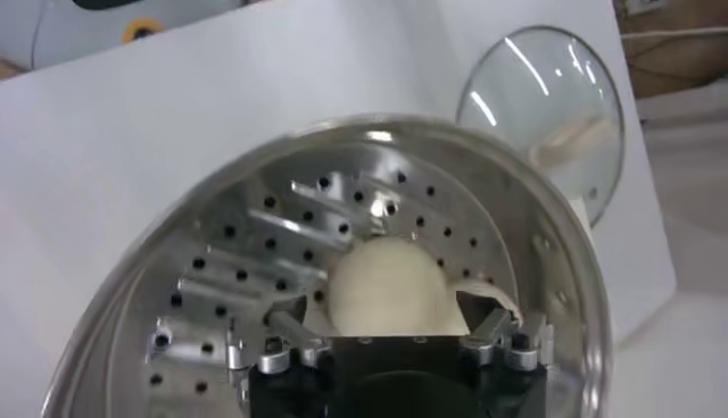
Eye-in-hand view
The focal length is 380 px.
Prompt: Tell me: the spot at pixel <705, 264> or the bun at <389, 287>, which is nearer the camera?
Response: Of the spot at pixel <705, 264> and the bun at <389, 287>, the camera is closer to the bun at <389, 287>.

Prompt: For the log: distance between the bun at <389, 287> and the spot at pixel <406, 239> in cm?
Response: From the bun at <389, 287> to the spot at pixel <406, 239> it is 3.5 cm.

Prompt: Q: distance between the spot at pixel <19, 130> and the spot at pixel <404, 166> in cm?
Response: The real-world distance between the spot at pixel <19, 130> and the spot at pixel <404, 166> is approximately 30.0 cm.

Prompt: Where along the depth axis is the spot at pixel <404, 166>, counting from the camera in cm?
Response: The spot at pixel <404, 166> has a depth from the camera of 25.5 cm.

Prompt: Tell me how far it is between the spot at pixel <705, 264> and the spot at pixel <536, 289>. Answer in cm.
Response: Straight-line distance, the spot at pixel <705, 264> to the spot at pixel <536, 289>: 60.6 cm.

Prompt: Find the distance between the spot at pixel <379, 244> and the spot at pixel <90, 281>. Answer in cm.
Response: The straight-line distance between the spot at pixel <379, 244> and the spot at pixel <90, 281> is 25.2 cm.

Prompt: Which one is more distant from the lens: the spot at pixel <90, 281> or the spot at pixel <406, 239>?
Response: Checking the spot at pixel <90, 281> against the spot at pixel <406, 239>, the farther from the camera turns out to be the spot at pixel <90, 281>.

